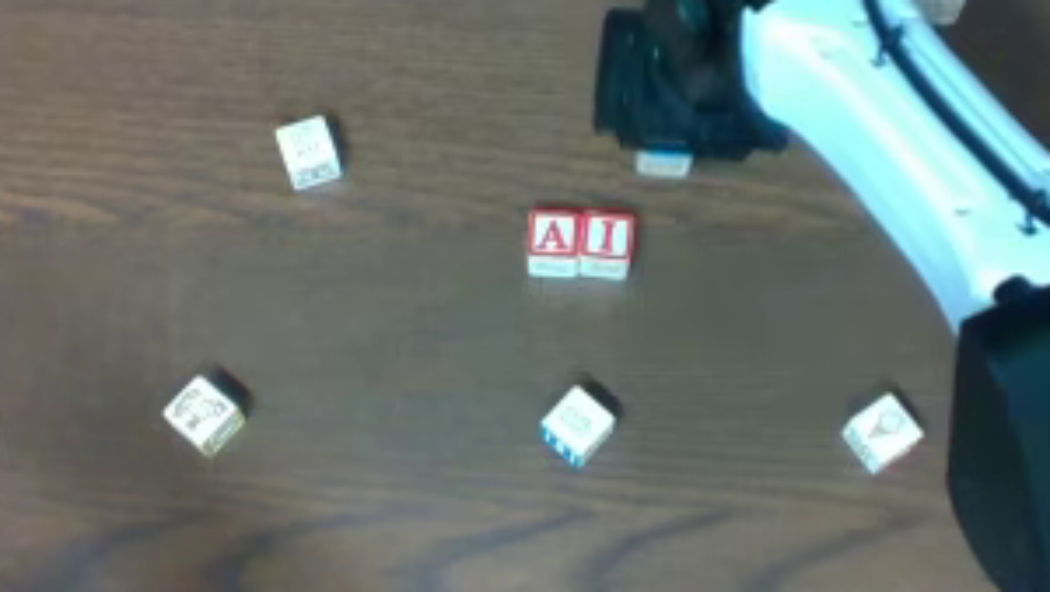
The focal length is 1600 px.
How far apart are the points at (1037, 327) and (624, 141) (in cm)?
35.8
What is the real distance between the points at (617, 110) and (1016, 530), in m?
0.350
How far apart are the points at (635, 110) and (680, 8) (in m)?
0.171
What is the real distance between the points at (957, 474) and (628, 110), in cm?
31.1
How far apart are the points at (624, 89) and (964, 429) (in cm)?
32.8
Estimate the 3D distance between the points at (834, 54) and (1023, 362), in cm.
15.7
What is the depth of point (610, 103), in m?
0.817
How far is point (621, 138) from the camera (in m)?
0.832
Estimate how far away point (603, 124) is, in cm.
81.6
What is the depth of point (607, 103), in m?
0.817
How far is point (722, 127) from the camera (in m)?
0.820
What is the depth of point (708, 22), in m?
0.651
